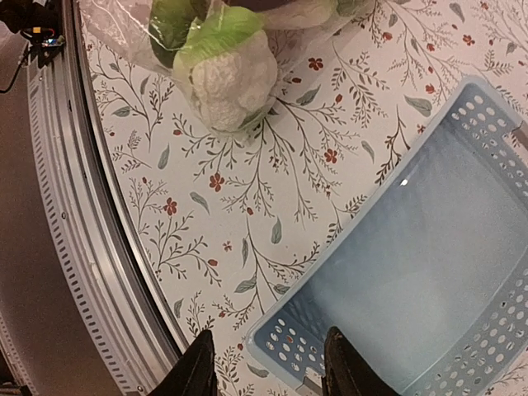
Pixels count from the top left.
The fingertips would come level with the slotted basket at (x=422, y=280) after a forward move of 13 centimetres.
Lining my fingers up with the slotted basket takes a sideways move of 16 centimetres right.
